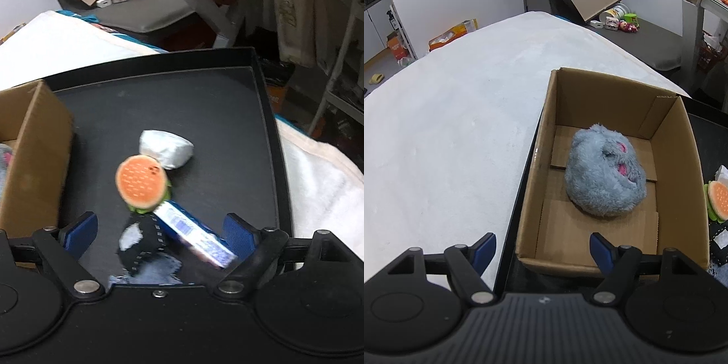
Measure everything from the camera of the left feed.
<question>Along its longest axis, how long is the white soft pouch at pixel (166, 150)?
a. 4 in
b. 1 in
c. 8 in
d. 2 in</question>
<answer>d. 2 in</answer>
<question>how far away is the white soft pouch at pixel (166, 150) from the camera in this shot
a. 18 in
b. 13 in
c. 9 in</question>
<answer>c. 9 in</answer>
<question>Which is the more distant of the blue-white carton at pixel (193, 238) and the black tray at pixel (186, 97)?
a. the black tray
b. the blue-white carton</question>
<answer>a. the black tray</answer>
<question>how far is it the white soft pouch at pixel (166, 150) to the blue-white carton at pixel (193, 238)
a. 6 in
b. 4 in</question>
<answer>b. 4 in</answer>
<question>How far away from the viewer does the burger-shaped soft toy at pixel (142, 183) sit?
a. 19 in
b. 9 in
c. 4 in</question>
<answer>b. 9 in</answer>
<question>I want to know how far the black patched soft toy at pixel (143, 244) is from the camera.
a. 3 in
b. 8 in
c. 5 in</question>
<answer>b. 8 in</answer>
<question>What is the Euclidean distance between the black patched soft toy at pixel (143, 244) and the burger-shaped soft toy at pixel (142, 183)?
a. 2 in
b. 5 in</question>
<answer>a. 2 in</answer>
